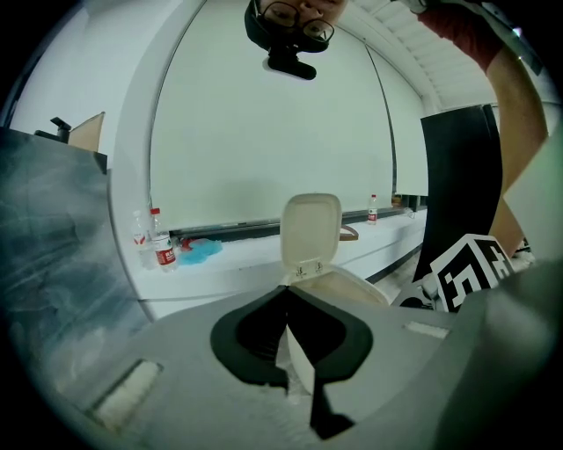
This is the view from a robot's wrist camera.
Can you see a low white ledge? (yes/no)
Yes.

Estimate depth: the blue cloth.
51.1 centimeters.

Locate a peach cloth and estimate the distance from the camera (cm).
Not in view.

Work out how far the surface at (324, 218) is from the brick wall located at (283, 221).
No brick wall in this image.

